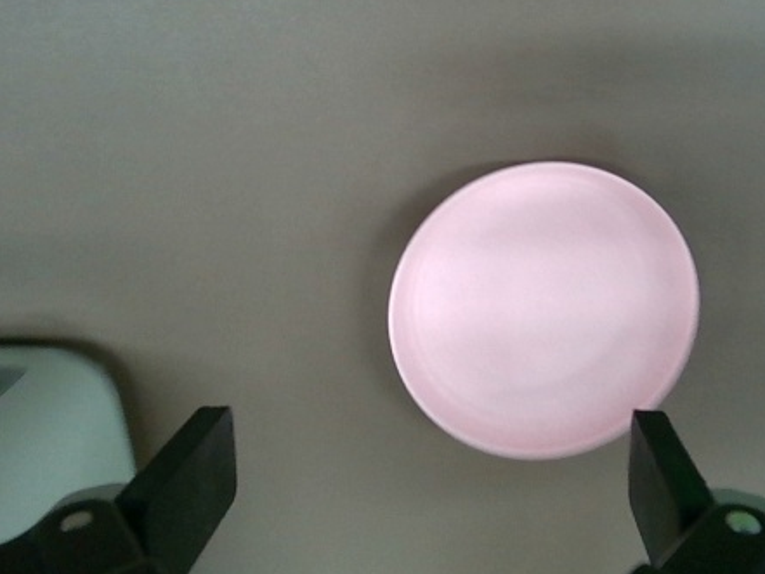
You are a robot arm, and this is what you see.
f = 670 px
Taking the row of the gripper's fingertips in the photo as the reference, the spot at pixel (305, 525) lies below it.
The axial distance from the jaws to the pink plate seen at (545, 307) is 28.3 cm.
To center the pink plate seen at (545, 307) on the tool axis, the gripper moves 5.8 cm right and 3.7 cm down.
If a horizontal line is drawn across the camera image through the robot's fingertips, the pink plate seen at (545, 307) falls above it.
